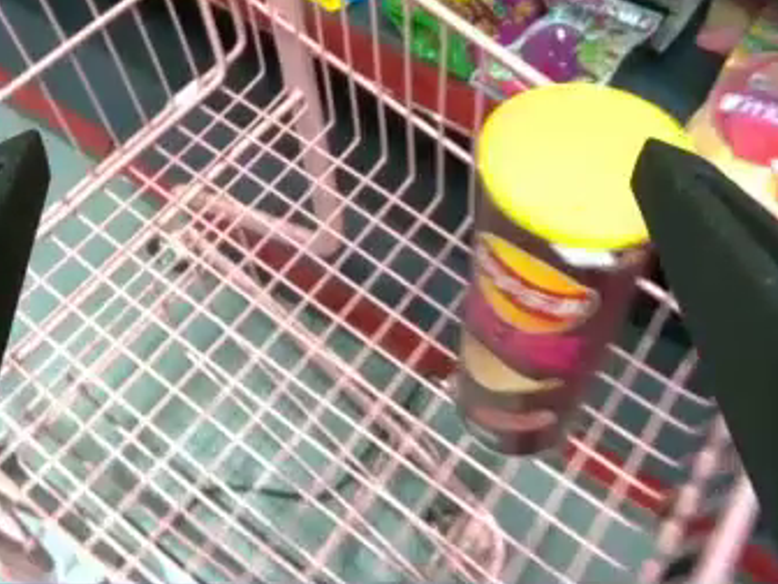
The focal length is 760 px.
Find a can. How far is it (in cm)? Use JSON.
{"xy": [559, 244], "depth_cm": 23.5}
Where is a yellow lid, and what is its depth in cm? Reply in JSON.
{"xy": [563, 135], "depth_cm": 25.3}
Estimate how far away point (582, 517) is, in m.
0.91
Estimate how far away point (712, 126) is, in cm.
59.9
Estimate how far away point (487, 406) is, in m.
0.35
